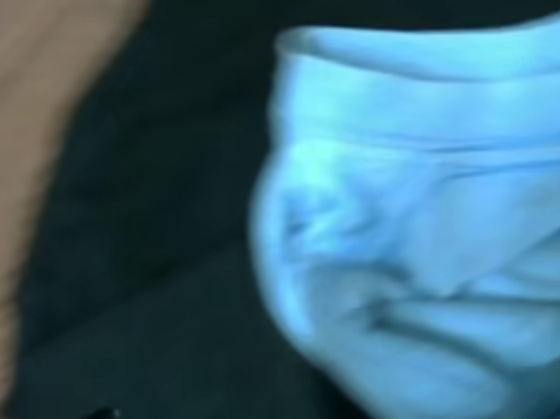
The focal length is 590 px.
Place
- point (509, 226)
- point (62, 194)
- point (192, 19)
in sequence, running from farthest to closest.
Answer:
1. point (62, 194)
2. point (192, 19)
3. point (509, 226)

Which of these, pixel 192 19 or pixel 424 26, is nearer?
pixel 424 26

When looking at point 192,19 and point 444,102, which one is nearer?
point 444,102

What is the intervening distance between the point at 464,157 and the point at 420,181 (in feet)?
0.04

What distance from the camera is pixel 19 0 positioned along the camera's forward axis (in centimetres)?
21.6

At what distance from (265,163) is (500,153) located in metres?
0.07

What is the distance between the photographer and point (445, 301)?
0.522 feet

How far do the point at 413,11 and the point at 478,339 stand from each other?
92 millimetres

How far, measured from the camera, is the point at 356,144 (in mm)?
160

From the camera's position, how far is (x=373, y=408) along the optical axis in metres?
0.17

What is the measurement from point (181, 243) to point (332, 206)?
52 mm

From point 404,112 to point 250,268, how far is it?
6.6 centimetres

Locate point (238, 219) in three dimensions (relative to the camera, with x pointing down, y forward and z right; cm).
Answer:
(0.3, 18.3, -1.2)

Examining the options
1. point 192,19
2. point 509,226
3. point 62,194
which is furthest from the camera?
point 62,194

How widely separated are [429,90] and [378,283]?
55mm

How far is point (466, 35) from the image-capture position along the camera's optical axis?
151mm

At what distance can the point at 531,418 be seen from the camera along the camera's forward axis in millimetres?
152

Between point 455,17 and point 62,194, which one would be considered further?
point 62,194

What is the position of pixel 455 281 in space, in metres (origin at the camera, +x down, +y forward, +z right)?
(0.020, 0.158, 0.049)

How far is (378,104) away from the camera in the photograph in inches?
6.15

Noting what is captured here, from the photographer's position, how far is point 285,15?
174 mm

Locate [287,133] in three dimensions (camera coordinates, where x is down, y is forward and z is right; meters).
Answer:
(-0.021, 0.166, 0.003)

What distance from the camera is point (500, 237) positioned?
0.499 feet
